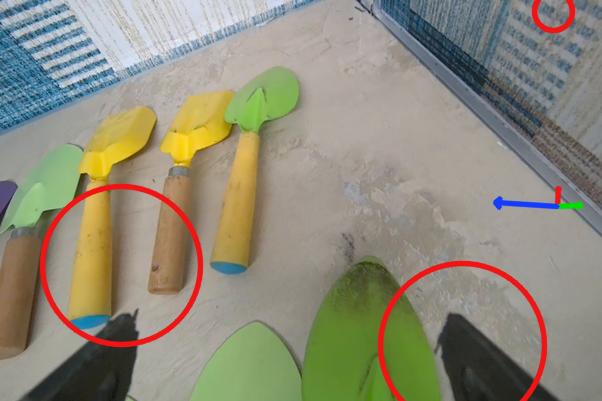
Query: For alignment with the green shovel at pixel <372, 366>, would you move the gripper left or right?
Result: right
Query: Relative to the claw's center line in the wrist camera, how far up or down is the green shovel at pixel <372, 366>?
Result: down 69 mm
